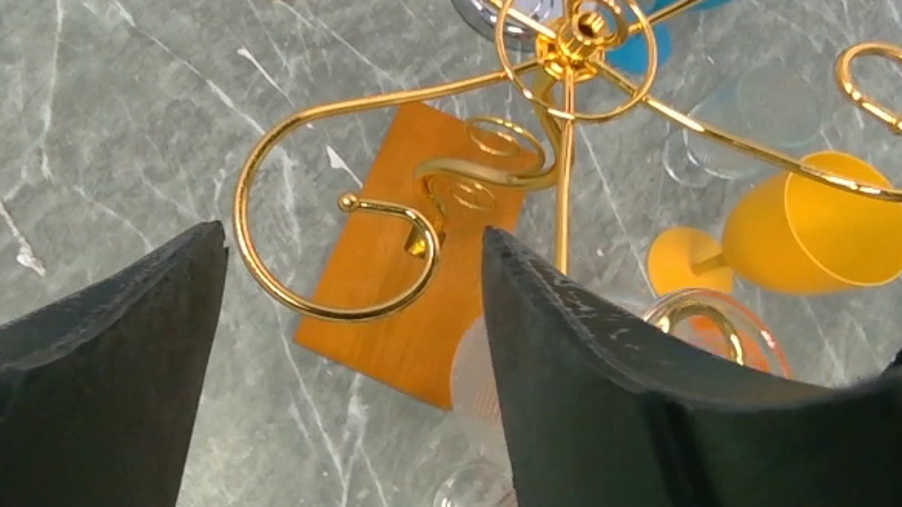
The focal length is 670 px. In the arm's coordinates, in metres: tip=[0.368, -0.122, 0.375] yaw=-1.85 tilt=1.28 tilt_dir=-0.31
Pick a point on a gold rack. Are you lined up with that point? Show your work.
Gold rack: pixel (577, 37)
Where the gripper would land if lowered vertically: (311, 375)
Error right in the picture ≈ 0.075 m
Error up in the picture ≈ 0.082 m
Picture right, in the arm's axes = (cos(yaw), sin(yaw)) = (cos(-1.85), sin(-1.85)) = (-0.276, -0.961)
Picture up, in the arm's axes = (-sin(yaw), cos(yaw)) = (0.961, -0.276)
Move = error right · picture right + error up · picture up = 0.075 · (-0.276, -0.961) + 0.082 · (0.961, -0.276) = (0.058, -0.095) m
Target = tip + move = (0.368, -0.122) + (0.058, -0.095) = (0.426, -0.217) m
Length of the move = √(0.058² + (-0.095)²) = 0.111 m
Lined up (within 0.02 m)? 0.111 ≥ 0.02, so no
